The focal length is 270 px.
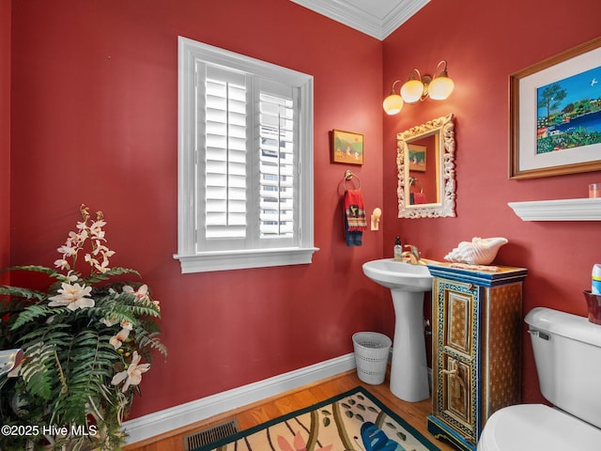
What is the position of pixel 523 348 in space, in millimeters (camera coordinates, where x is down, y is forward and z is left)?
(656, 1440, -1194)

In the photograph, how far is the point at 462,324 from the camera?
138cm

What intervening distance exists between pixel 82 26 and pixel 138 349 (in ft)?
5.35

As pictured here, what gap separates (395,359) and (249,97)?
2.04 m

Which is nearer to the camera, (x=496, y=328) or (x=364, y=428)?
(x=496, y=328)

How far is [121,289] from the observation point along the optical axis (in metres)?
1.39

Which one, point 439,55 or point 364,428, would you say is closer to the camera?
point 364,428

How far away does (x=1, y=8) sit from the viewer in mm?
1165

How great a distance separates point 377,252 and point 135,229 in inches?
70.0

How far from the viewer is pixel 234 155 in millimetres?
1698

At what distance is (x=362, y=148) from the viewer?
7.16ft

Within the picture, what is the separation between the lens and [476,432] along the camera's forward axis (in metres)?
1.31

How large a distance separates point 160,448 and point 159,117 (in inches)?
71.9

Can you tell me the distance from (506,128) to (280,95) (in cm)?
139

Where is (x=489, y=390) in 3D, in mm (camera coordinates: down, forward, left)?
(794, 1297, -912)

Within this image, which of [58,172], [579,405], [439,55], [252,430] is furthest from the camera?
[439,55]

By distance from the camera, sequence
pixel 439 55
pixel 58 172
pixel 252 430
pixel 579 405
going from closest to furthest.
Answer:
1. pixel 579 405
2. pixel 58 172
3. pixel 252 430
4. pixel 439 55

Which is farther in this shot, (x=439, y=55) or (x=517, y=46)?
(x=439, y=55)

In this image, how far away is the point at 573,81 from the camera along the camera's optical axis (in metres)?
1.25

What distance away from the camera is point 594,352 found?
3.43 feet

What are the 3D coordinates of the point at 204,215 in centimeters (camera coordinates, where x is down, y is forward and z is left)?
(-6, 164, 59)

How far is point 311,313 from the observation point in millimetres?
2008

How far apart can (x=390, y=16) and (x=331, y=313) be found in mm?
2403
